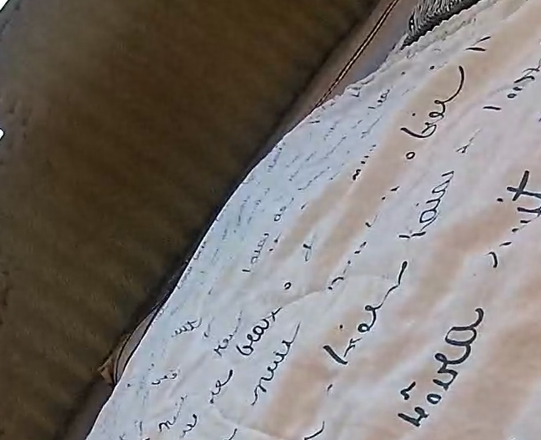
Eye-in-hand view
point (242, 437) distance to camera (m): 0.3
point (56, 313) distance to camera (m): 1.4
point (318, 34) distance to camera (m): 1.7
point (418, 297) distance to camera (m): 0.2
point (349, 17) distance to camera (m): 1.7
